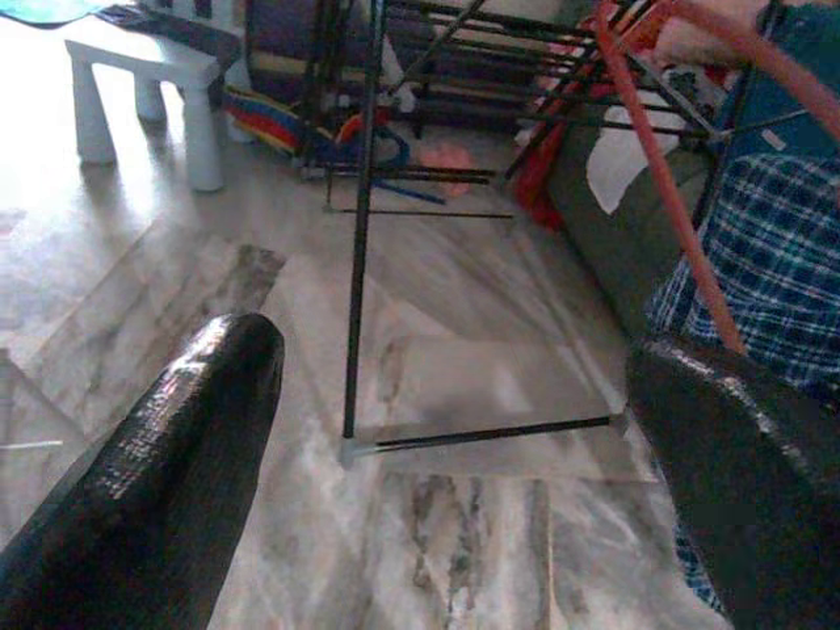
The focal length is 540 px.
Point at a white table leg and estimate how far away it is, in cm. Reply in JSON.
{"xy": [95, 143], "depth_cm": 108.8}
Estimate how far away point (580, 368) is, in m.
1.095
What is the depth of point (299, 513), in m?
0.779
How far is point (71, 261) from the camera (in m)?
0.952
